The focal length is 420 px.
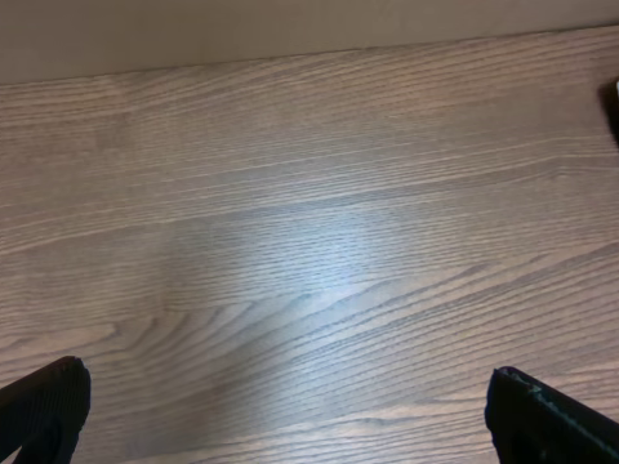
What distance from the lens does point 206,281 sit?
0.402 m

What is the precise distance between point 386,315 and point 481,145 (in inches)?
8.50

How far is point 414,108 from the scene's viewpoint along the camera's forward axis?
18.26 inches

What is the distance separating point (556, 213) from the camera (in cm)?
46.3

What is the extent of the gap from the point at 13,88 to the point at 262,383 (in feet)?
1.269

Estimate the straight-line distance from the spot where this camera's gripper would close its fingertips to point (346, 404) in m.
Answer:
0.333

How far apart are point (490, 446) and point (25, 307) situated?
46.3 centimetres

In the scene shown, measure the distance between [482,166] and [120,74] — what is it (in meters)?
0.398

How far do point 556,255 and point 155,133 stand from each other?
1.443 feet

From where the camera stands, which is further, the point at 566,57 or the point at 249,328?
the point at 566,57

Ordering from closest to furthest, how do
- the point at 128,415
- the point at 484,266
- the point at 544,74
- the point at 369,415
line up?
the point at 128,415 → the point at 369,415 → the point at 484,266 → the point at 544,74

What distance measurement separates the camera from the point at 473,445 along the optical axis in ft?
1.340

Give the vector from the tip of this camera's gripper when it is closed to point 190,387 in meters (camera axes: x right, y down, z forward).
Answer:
(-0.106, 0.110, 0.288)

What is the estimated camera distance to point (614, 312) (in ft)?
1.482

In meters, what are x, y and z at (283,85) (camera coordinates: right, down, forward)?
(-0.029, -0.157, 0.448)

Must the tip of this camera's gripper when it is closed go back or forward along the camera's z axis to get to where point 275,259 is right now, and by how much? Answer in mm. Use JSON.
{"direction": "forward", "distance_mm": 320}

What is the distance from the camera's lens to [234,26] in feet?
1.254

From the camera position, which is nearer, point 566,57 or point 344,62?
point 344,62

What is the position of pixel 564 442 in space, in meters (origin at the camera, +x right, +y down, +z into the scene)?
(0.043, 0.035, 0.071)

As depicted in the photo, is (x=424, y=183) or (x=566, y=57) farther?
(x=566, y=57)

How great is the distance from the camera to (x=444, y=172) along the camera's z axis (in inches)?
17.90

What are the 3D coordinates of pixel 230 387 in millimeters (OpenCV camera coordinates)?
(-75, 145, 388)

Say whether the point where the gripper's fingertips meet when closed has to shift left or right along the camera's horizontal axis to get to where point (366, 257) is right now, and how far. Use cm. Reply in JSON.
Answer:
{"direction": "right", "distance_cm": 6.2}

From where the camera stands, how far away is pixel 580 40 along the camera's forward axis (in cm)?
50.8

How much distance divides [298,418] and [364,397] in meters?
0.066

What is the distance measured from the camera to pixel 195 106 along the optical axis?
432mm

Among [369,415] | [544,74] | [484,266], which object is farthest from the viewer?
[544,74]
